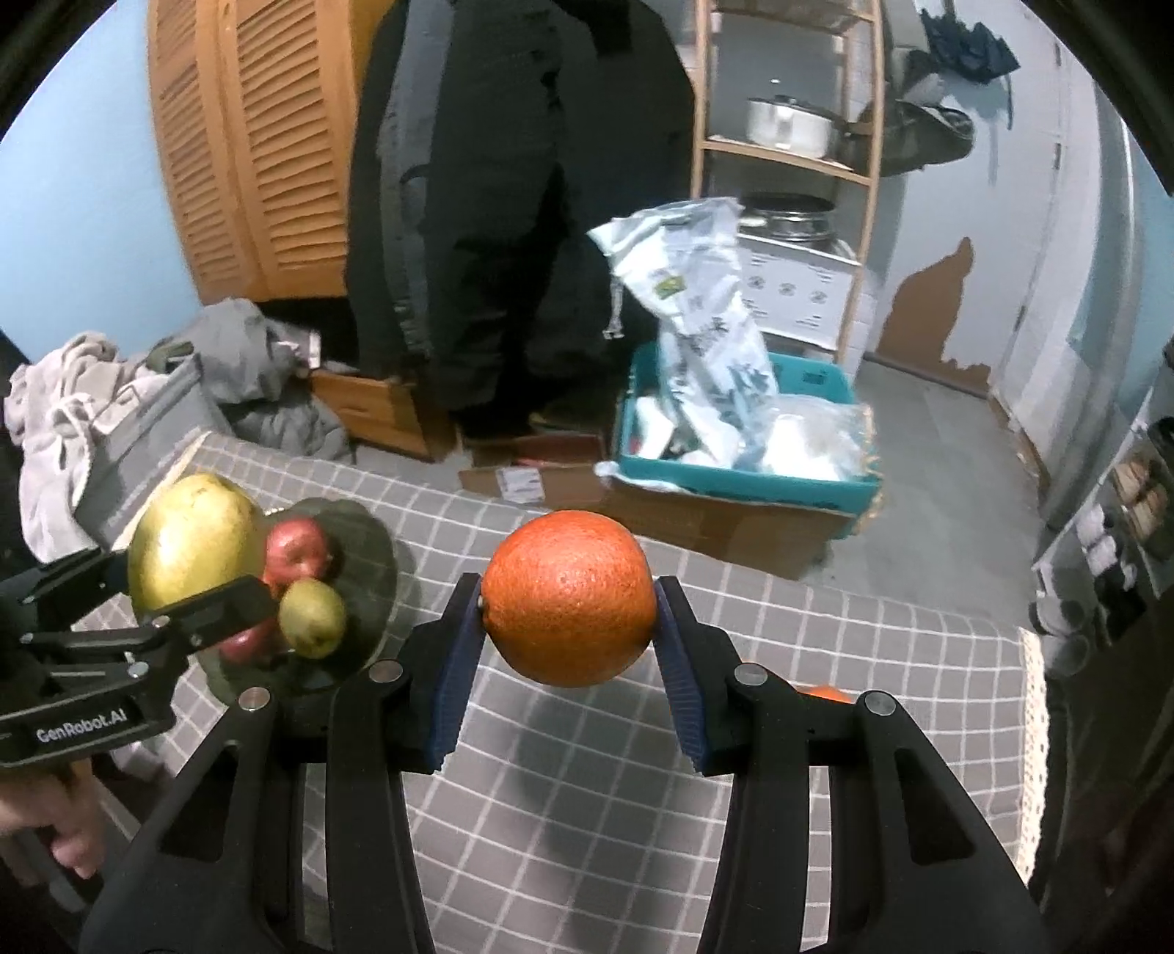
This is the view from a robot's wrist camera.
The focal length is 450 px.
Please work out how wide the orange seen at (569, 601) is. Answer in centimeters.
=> 4.0 centimeters.
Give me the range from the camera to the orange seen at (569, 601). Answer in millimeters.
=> 95 millimeters.
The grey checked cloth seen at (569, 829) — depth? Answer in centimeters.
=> 25.1 centimeters.
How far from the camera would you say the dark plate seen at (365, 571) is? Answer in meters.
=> 0.415 meters.
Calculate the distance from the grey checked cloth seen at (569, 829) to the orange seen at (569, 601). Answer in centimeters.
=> 27.4 centimeters.
